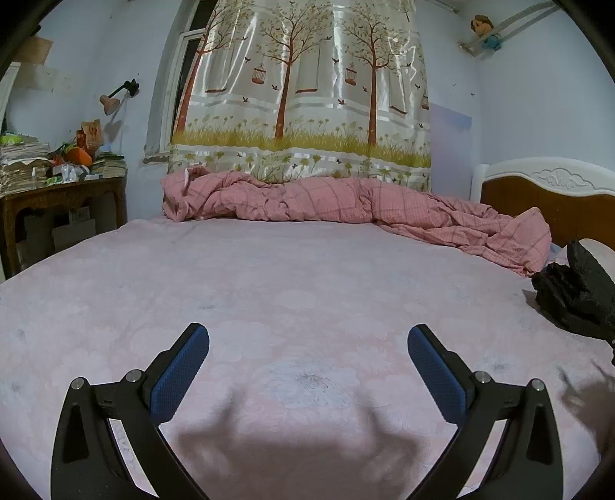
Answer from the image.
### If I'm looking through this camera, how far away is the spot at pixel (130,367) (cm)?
17.7 centimetres.

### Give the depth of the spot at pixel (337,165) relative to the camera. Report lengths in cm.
116.3 centimetres.

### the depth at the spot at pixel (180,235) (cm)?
66.9 centimetres.

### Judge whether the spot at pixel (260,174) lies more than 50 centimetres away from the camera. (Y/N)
Y.

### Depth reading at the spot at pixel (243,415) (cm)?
15.4 centimetres.

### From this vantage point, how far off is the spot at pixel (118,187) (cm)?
110.9 centimetres.

